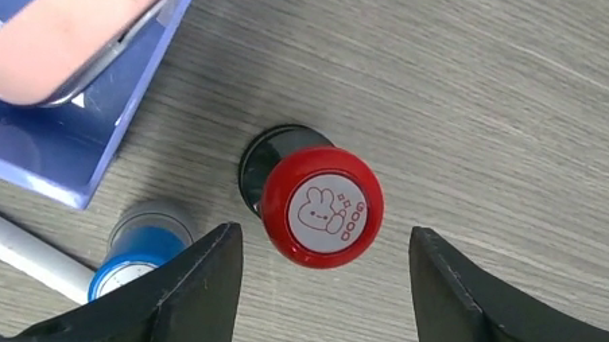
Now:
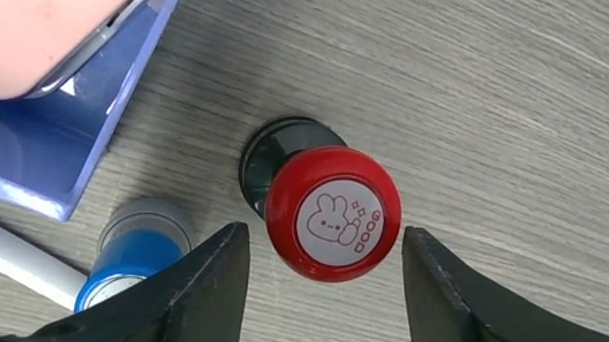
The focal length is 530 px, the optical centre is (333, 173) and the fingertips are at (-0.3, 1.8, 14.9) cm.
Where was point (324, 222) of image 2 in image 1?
[313, 213]
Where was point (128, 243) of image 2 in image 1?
[137, 236]
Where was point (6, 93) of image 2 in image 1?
[28, 99]
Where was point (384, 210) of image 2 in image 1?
[368, 202]
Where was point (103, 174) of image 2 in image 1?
[113, 178]
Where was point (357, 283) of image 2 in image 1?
[349, 279]
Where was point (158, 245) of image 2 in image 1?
[164, 239]
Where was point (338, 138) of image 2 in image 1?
[329, 142]
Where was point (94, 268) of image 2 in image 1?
[105, 260]
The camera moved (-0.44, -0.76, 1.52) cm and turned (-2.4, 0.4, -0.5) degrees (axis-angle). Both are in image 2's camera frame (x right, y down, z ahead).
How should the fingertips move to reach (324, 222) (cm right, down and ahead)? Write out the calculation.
Same point in image 1: (313, 213)
Lens distortion: small
Corrected for the turn = (313, 213) rotated by (2.4, -0.4, 0.5) degrees = (309, 191)
Shift in y = 191 - 222 = -31 px
Pixels from centre = 191 - 173 = 18 px
Depth = (focal length * move down - pixels from centre * move ahead) / shift = (530 * (-0.76) - 18 * 1.52) / (-31) = (-402.8 - 27.36) / (-31) = -430.16 / (-31) = 13.9 cm
Right of the camera = (x - centre x) * depth / focal length = (324 - 333) * 13.9 / 530 = -0.2 cm
Down from the camera = (y - centre y) * depth / focal length = (222 - 173) * 13.9 / 530 = 1.3 cm
Offset = (right, down, depth) - fingertips = (-0.2, 1.3, 13.9) - (-0.3, 1.8, 14.9) = (0.1, -0.5, -1.0) cm
Would closing now pinch that exact spot? maybe
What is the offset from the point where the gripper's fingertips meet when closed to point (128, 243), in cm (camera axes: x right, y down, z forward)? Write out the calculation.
Same point in image 1: (137, 236)
Lens distortion: small
Corrected for the turn = (137, 236) rotated by (2.4, -0.4, 0.5) degrees = (133, 212)
Shift in y = 212 - 243 = -31 px
Pixels from centre = 212 - 173 = 39 px
Depth = (focal length * move down - pixels from centre * move ahead) / shift = (530 * (-0.76) - 39 * 1.52) / (-31) = (-402.8 - 59.28) / (-31) = -462.08 / (-31) = 14.9 cm
Right of the camera = (x - centre x) * depth / focal length = (128 - 333) * 14.9 / 530 = -5.8 cm
Down from the camera = (y - centre y) * depth / focal length = (243 - 173) * 14.9 / 530 = 2.0 cm
Offset = (right, down, depth) - fingertips = (-5.8, 2.0, 14.9) - (-0.3, 1.8, 14.9) = (-5.5, 0.2, 0.0) cm
Would closing now pinch that exact spot? no
